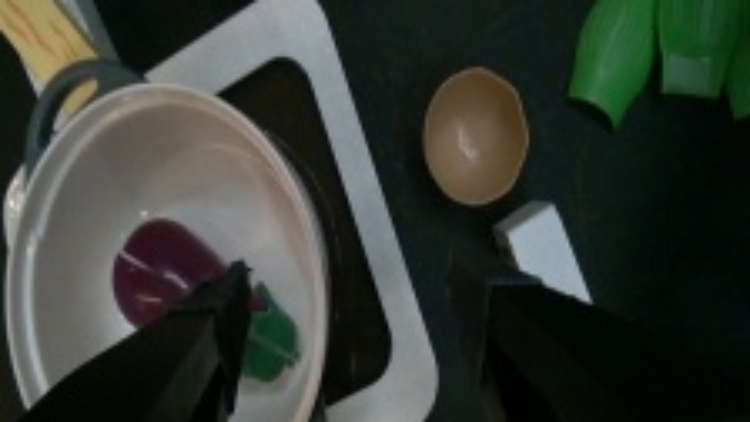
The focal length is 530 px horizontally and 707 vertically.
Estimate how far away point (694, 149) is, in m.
0.221
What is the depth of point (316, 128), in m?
0.234
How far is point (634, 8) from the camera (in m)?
0.213
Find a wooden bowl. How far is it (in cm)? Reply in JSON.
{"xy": [480, 125], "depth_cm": 21.6}
